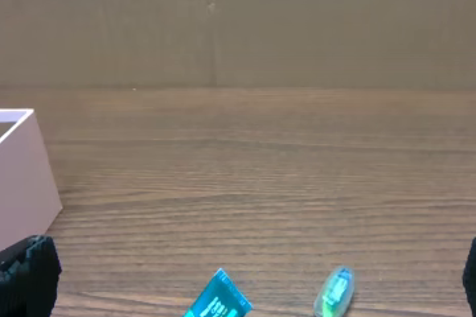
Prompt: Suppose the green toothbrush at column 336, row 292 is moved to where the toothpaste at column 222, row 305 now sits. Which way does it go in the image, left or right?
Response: left

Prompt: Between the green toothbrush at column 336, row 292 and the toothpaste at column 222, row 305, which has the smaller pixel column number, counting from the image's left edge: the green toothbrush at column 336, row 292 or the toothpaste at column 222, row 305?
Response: the toothpaste

